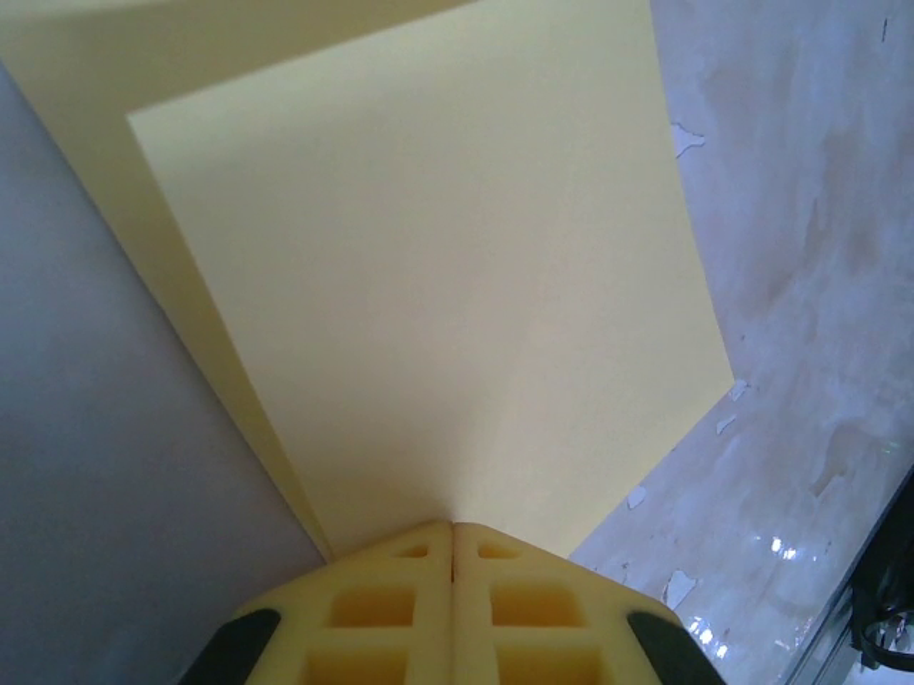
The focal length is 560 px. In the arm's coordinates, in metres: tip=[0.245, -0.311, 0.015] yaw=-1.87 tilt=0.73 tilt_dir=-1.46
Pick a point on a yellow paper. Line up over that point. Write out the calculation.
Yellow paper: pixel (429, 271)
Spot straight below the gripper: (448, 549)
Gap right in the image ≈ -0.005 m
Gap up in the image ≈ 0.047 m
Image right, in the arm's axes = (cos(yaw), sin(yaw)) = (cos(-1.87), sin(-1.87)) = (-0.295, -0.956)
Image up, in the arm's axes = (-sin(yaw), cos(yaw)) = (0.956, -0.295)
Move = gap right * image right + gap up * image up = -0.005 * (-0.295, -0.956) + 0.047 * (0.956, -0.295) = (0.046, -0.009) m
Target = tip + move = (0.245, -0.311) + (0.046, -0.009) = (0.291, -0.320) m
Length of the move = sqrt(0.046^2 + (-0.009)^2) = 0.047 m
Lined up already (within 0.02 m)? 0.047 >= 0.02, so no
